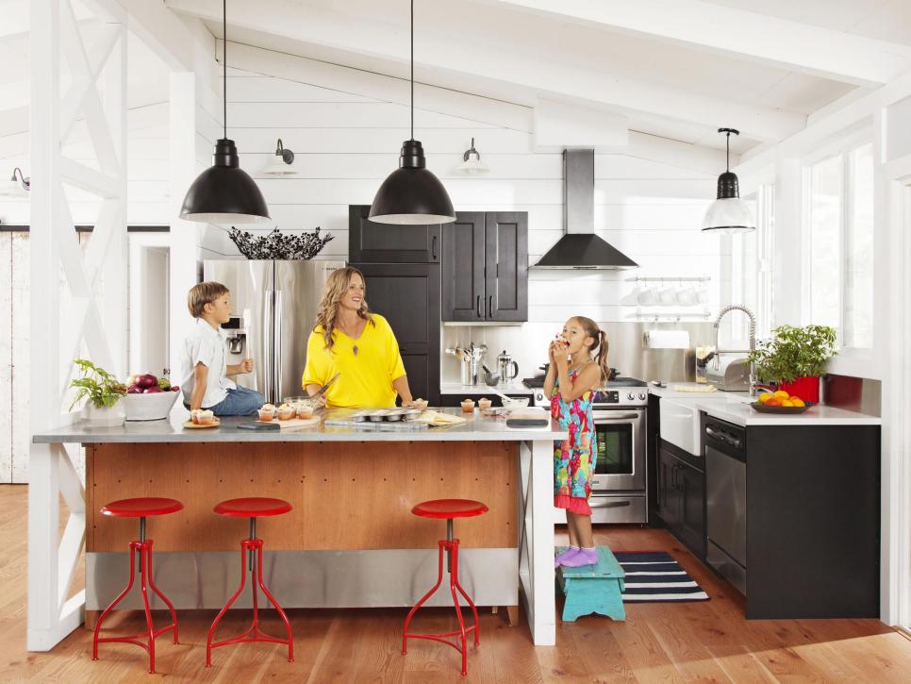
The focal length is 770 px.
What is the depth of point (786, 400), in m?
3.89
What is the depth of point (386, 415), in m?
3.39
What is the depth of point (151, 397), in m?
3.53
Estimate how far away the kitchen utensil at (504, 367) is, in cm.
603.9
